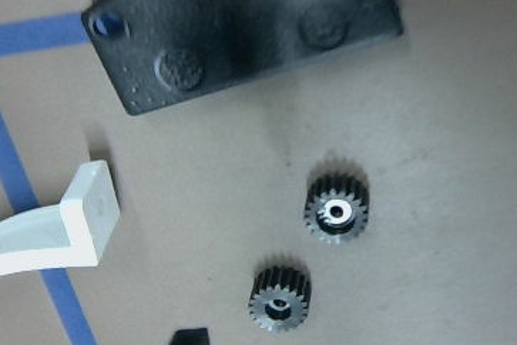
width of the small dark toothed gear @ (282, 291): 2 centimeters
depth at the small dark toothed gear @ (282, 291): 23 centimeters
